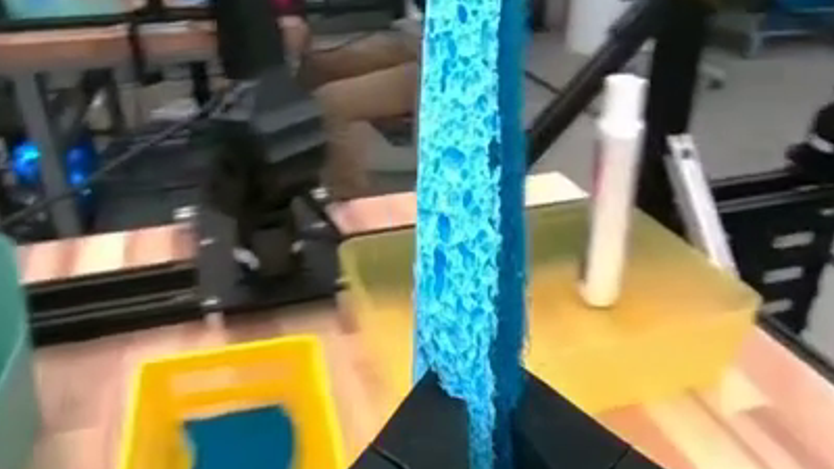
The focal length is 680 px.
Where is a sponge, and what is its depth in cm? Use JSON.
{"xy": [474, 38], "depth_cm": 9.8}
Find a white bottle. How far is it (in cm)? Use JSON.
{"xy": [628, 86], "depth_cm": 50.1}
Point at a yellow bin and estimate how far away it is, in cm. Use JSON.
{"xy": [205, 384], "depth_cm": 43.1}
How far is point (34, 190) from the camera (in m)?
2.168
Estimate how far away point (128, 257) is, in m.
0.649
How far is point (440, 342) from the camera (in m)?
0.095
